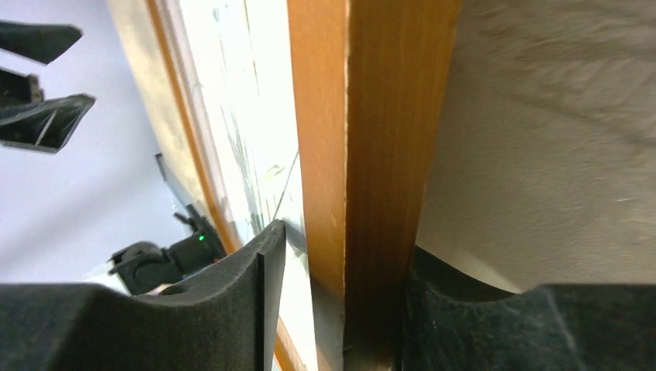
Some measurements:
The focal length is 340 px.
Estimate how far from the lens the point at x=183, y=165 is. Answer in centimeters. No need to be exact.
about 57cm

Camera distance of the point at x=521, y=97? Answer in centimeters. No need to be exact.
about 10cm

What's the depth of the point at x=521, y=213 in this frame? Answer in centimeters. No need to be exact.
about 11cm

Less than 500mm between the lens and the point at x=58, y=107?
yes

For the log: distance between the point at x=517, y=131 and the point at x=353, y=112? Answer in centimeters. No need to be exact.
about 6cm

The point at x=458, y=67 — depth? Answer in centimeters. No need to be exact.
about 11cm

